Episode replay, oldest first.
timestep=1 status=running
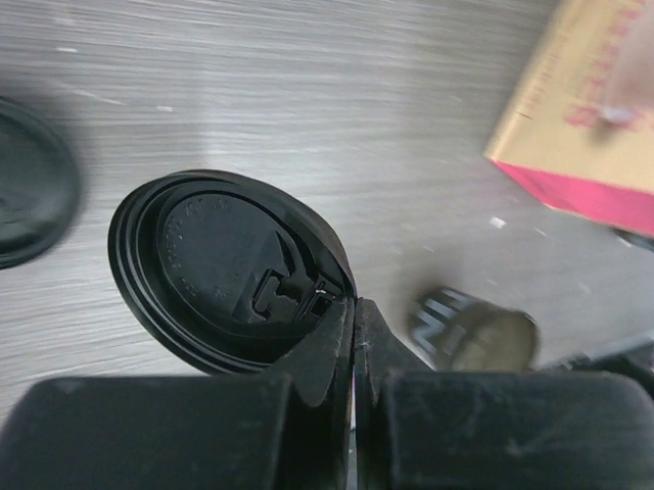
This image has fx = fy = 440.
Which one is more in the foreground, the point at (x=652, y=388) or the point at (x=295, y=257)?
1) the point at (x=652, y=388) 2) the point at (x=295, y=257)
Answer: 2)
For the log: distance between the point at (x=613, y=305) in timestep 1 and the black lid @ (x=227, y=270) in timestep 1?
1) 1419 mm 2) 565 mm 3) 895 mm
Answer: 2)
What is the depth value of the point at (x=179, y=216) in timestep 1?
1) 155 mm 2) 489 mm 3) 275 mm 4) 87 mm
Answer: 1)
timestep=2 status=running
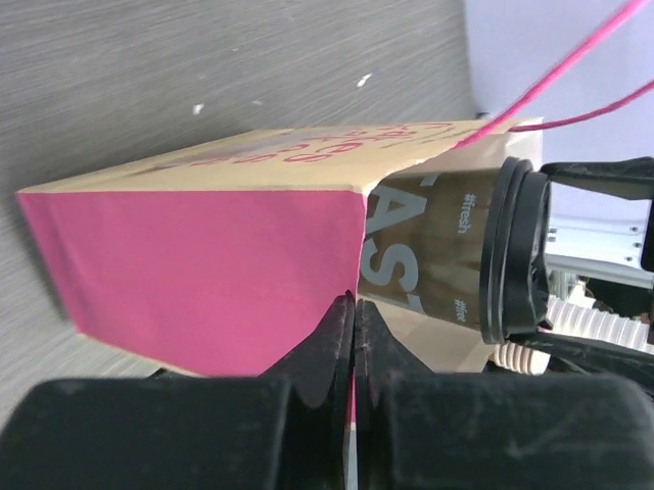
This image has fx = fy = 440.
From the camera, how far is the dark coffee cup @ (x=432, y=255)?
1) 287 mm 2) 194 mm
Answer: 2)
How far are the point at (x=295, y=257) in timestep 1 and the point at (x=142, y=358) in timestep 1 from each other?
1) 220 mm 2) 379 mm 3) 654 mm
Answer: 1)
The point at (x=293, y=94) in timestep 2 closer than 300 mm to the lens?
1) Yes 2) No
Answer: 2)
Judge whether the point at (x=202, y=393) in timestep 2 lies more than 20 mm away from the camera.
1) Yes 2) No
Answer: 1)
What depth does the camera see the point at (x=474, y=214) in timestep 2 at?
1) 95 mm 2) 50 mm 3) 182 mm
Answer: 3)
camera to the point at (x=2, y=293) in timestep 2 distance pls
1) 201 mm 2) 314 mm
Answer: 2)
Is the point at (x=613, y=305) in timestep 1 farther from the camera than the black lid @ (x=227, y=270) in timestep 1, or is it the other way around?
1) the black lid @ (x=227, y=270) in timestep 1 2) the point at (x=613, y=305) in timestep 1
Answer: 2)
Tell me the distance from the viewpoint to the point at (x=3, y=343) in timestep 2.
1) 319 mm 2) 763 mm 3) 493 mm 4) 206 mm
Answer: 1)
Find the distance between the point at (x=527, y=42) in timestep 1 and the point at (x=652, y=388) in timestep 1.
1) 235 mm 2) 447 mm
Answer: 2)
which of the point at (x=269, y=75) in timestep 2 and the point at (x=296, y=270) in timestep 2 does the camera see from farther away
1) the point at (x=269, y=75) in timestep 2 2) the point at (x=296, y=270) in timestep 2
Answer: 1)
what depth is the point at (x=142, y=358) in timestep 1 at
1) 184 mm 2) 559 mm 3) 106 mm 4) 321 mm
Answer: 4)
